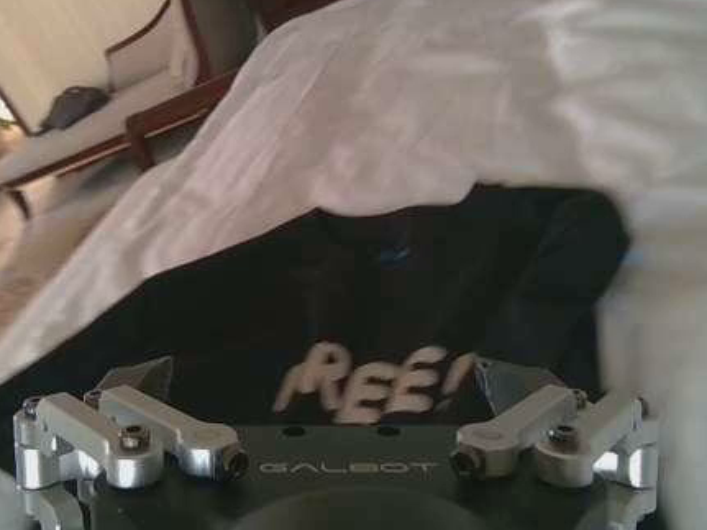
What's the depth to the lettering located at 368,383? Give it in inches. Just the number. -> 18.5
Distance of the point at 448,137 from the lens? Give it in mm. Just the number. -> 711
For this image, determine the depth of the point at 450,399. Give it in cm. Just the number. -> 41.4
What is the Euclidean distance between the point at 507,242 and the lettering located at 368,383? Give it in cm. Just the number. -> 16.1
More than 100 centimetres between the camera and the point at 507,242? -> no
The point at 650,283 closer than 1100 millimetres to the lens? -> yes
